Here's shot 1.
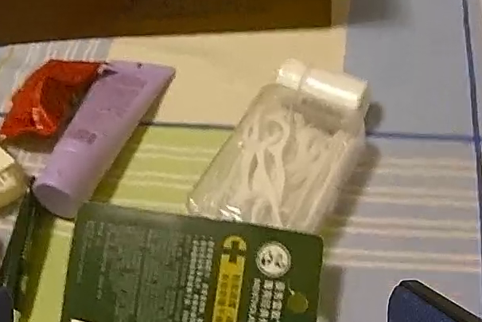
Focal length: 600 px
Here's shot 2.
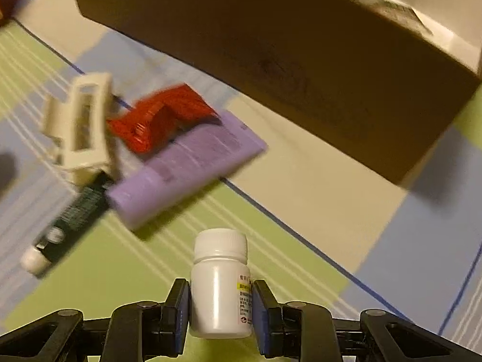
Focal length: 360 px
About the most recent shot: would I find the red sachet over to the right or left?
left
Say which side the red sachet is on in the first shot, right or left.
left
